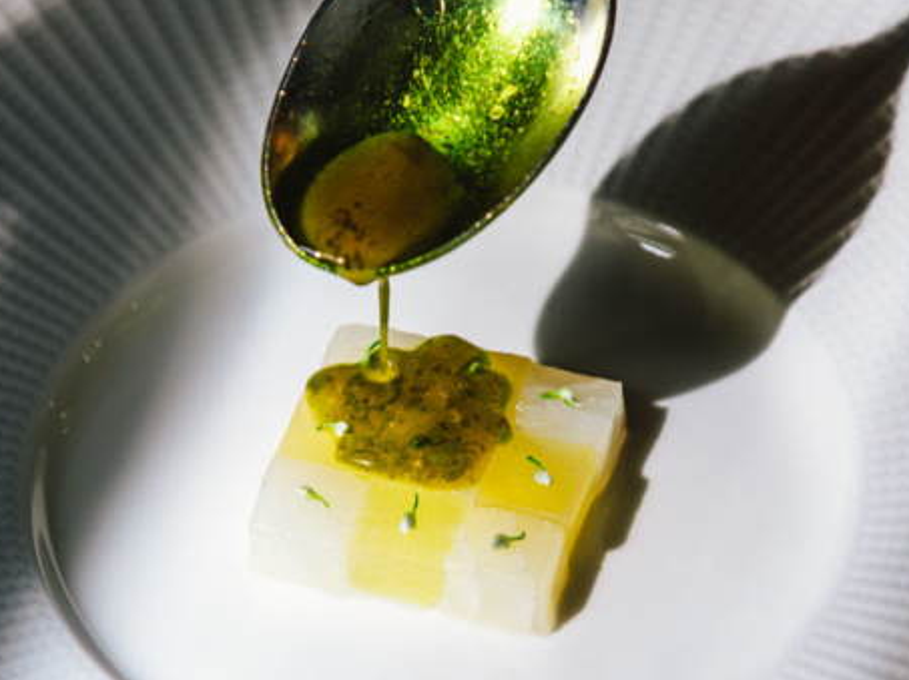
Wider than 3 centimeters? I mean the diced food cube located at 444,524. yes
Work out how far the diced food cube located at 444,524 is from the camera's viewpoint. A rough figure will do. The diced food cube located at 444,524 is at a depth of 35 centimeters.
